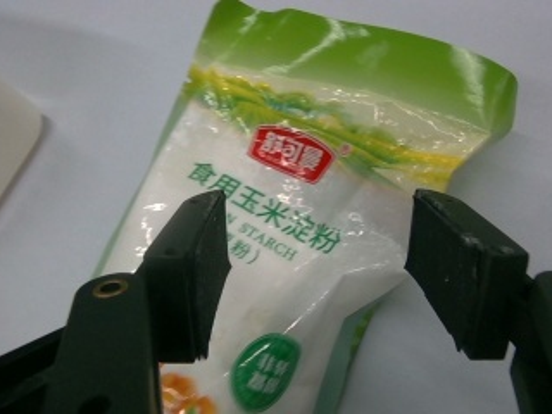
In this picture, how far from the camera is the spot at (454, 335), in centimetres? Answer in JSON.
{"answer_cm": 7.8}

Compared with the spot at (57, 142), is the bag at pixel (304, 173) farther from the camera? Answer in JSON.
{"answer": false}

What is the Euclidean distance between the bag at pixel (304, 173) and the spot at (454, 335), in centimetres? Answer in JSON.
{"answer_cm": 9.6}

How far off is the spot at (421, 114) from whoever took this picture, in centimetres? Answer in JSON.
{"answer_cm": 15.3}

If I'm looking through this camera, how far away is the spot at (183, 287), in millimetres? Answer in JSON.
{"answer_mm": 72}

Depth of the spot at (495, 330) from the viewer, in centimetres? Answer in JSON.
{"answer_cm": 7.1}

